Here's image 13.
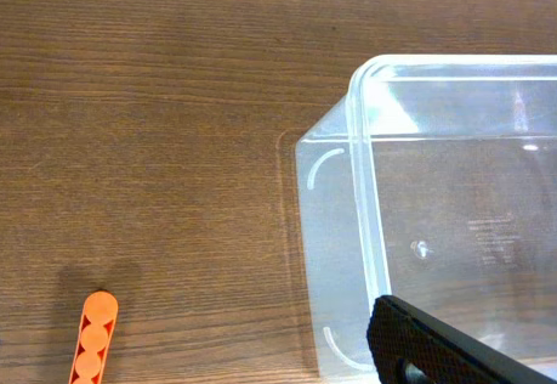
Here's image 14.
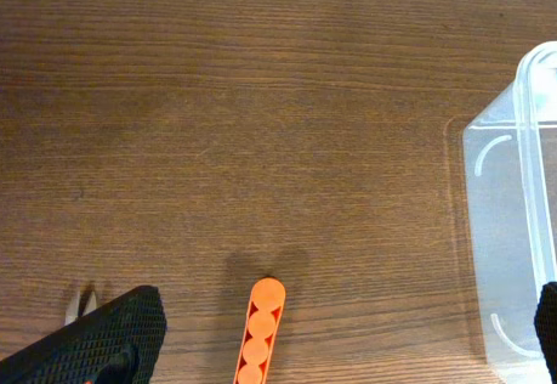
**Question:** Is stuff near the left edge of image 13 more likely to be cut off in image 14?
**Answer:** No.

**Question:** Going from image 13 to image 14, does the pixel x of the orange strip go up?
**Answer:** Yes.

